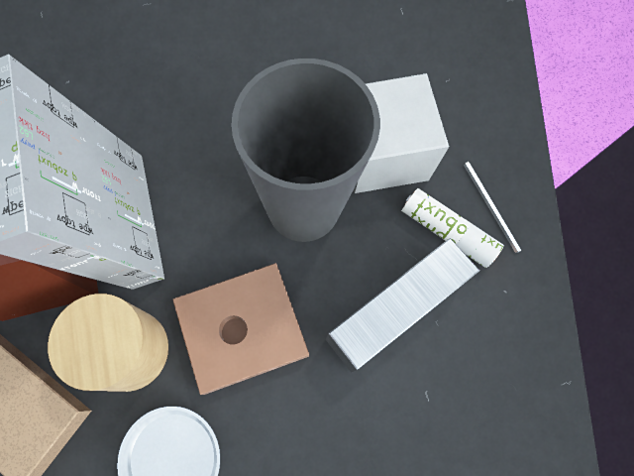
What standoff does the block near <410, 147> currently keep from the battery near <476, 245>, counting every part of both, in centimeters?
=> 0.8 centimeters
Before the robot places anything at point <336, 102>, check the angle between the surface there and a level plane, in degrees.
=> 84 deg
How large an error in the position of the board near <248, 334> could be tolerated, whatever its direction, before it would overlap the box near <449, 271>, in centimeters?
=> 1.4 centimeters
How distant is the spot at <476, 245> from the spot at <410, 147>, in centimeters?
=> 7.6 centimeters
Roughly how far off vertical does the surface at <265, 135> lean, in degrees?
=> 5 deg
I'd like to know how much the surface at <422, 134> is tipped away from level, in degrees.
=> 0 deg
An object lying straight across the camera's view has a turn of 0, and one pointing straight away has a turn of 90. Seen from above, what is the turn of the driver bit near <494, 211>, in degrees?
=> 66 deg
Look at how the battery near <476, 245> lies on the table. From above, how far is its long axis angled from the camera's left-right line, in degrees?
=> 37 deg
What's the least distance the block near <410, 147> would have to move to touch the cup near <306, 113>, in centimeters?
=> 0.7 centimeters
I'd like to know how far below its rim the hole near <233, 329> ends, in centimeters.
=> 1.3 centimeters
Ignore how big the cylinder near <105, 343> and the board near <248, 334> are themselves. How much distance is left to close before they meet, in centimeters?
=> 1.3 centimeters
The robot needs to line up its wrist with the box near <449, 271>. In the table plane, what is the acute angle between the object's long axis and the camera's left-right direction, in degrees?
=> 38 deg
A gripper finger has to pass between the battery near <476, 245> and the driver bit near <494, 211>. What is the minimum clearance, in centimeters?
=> 1.0 centimeters
